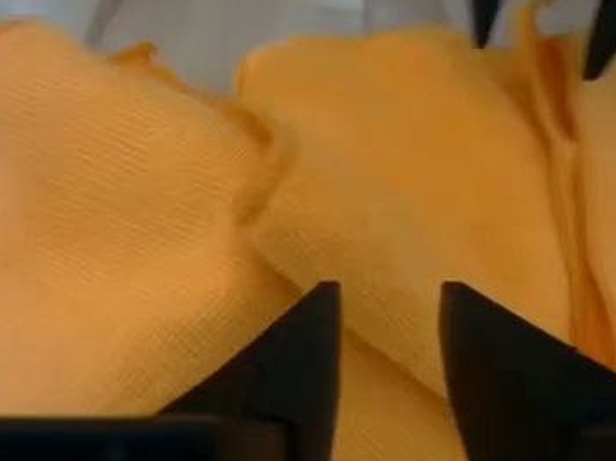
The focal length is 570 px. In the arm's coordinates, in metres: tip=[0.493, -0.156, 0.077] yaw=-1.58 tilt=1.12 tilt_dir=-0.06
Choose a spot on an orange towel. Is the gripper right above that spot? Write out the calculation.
Orange towel: at (42, 282)
Going straight down, the gripper lands at: (377, 400)
Error right in the picture ≈ -0.085 m
Error up in the picture ≈ 0.024 m
Picture right, in the arm's axes = (cos(yaw), sin(yaw)) = (cos(-1.58), sin(-1.58)) = (-0.009, -1.000)
Picture up, in the arm's axes = (-sin(yaw), cos(yaw)) = (1.000, -0.009)
Move = error right * picture right + error up * picture up = -0.085 * (-0.009, -1.000) + 0.024 * (1.000, -0.009) = (0.025, 0.085) m
New position = tip + move = (0.493, -0.156) + (0.025, 0.085) = (0.518, -0.071) m
Length of the move = sqrt(0.025^2 + 0.085^2) = 0.089 m
Lined up (within 0.02 m)? 0.089 >= 0.02, so no
